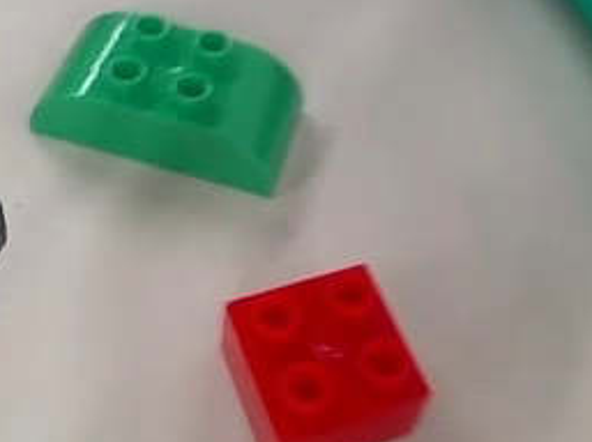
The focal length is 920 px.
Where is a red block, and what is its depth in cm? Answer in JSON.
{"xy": [330, 385], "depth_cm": 17.4}
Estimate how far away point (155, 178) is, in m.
0.225
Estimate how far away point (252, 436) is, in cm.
18.6
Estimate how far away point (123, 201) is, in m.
0.220
